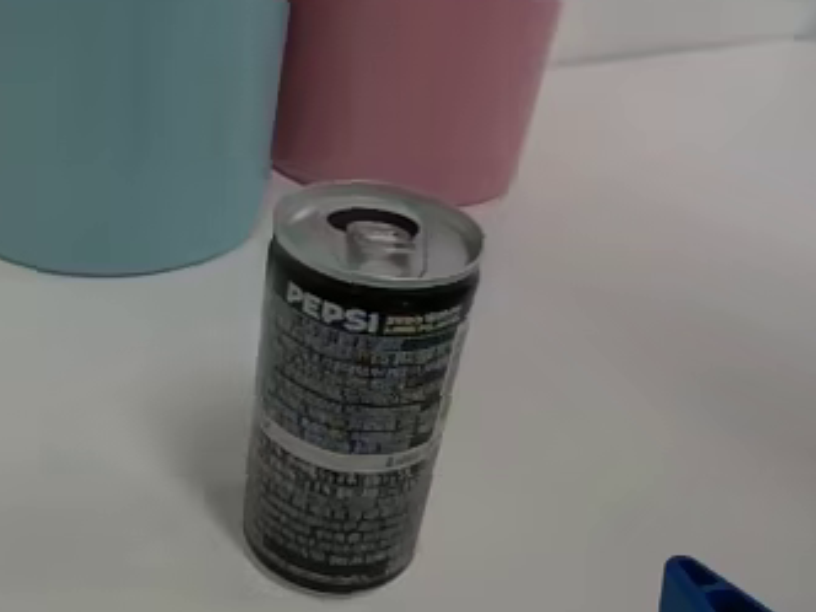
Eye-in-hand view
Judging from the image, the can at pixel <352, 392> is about 11 cm long.
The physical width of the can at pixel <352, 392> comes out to 5 cm.
